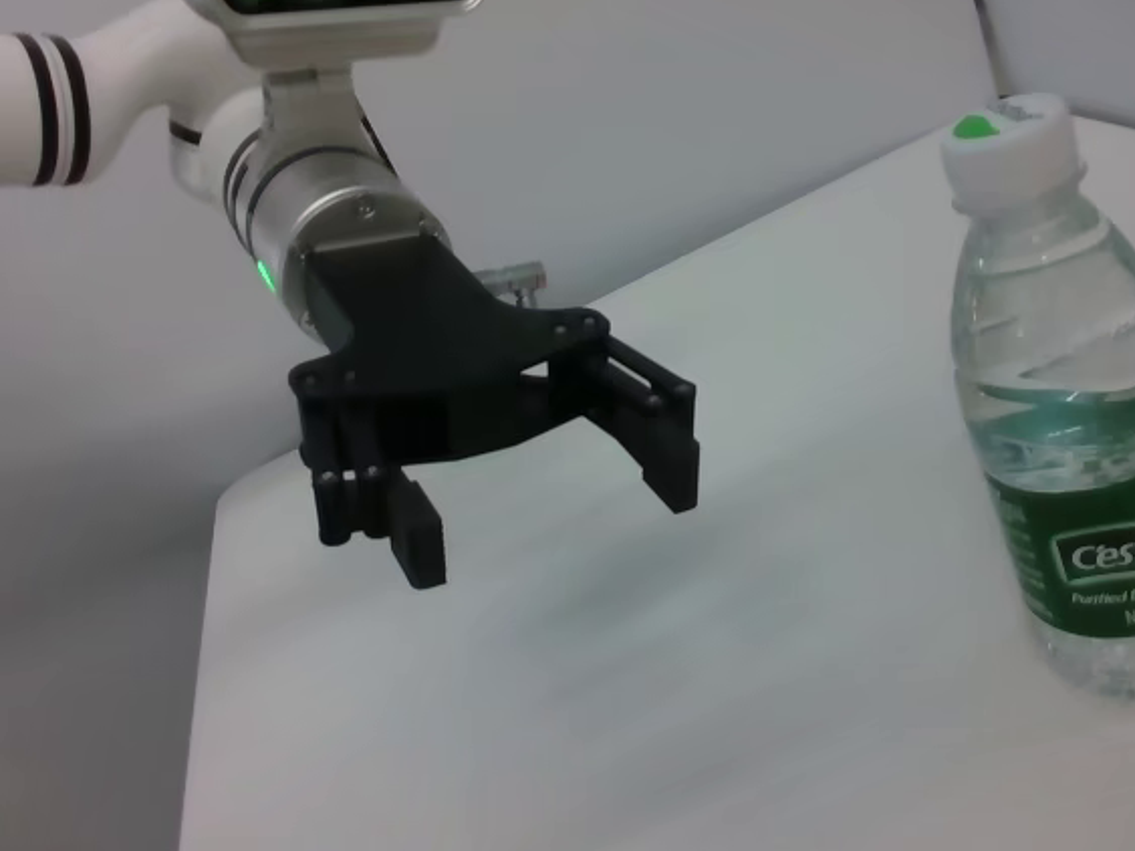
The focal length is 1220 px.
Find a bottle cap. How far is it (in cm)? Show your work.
Location: (1011, 154)
Endpoints: (995, 104), (1026, 200)
Size in the image = √((1026 − 995)² + (200 − 104)²) = 101 px
Actual size ≈ 2.6 cm
Distance from the camera = focal length × actual size / size in the image = 1220 × 2.6 / 101 = 31.4 cm
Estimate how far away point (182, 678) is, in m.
0.840
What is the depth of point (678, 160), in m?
0.833
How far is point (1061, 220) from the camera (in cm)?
30.9
